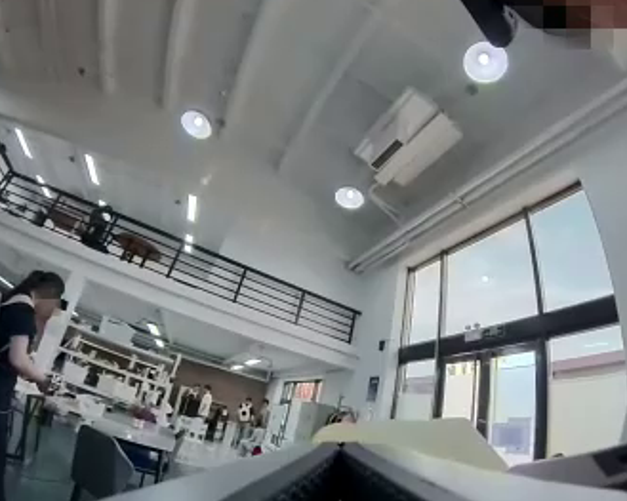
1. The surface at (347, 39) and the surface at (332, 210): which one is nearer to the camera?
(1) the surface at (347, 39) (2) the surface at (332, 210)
(1)
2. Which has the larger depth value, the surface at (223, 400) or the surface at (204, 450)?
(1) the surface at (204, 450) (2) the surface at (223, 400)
(2)
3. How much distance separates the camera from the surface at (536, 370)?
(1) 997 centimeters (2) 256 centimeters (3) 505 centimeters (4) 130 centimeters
(2)
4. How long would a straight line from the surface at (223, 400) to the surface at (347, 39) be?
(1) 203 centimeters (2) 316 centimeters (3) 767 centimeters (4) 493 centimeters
(3)
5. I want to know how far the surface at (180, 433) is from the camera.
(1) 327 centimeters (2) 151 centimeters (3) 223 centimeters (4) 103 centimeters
(3)
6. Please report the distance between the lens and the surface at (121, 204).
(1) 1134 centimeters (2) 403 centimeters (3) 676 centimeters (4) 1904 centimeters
(3)
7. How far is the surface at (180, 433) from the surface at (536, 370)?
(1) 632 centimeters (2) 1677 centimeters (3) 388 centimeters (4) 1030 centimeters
(3)
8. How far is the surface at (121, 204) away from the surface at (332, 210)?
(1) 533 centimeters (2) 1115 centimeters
(1)
